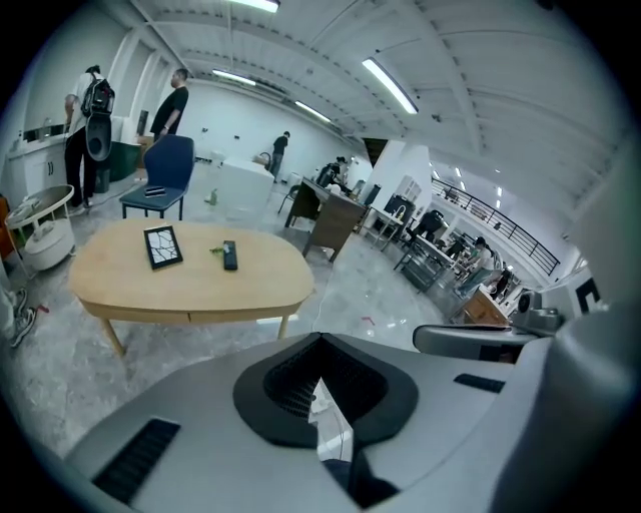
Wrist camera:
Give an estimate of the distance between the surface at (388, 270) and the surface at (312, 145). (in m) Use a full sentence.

The direct distance between the surface at (388, 270) and the surface at (312, 145) works out to 4.95 m.

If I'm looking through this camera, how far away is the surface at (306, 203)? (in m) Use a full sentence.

Seen from the camera, the surface at (306, 203) lies at a depth of 1.98 m.

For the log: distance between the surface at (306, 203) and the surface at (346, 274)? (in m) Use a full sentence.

The actual distance between the surface at (306, 203) and the surface at (346, 274) is close to 1.07 m.

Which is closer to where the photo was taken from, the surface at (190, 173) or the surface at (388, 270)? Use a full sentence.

The surface at (190, 173) and the surface at (388, 270) differ in depth, and the closer of them is the surface at (190, 173).

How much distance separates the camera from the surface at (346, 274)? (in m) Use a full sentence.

Measured from the camera, the surface at (346, 274) is 1.79 m away.

